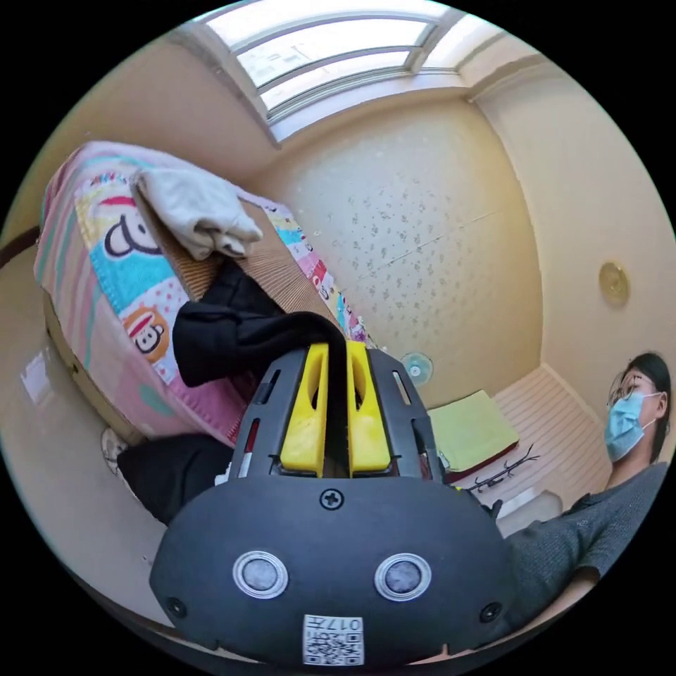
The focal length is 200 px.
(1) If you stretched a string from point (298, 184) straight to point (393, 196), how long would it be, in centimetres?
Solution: ~93.4 centimetres
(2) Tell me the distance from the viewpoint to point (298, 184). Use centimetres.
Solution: ~152.4 centimetres
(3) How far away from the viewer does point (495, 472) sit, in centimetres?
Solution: ~198.2 centimetres
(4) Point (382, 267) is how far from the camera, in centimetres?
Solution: ~198.3 centimetres
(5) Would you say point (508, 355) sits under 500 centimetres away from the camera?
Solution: Yes
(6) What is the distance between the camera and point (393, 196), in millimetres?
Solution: ~1605 millimetres
